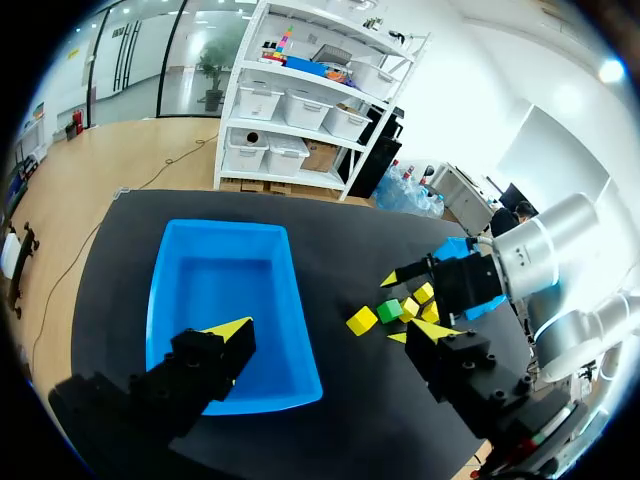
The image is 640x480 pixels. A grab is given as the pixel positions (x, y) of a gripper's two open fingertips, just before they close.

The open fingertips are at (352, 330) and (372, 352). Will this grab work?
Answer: No

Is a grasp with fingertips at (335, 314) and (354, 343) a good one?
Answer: No

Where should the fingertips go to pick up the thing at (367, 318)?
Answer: [[348, 313], [368, 334]]

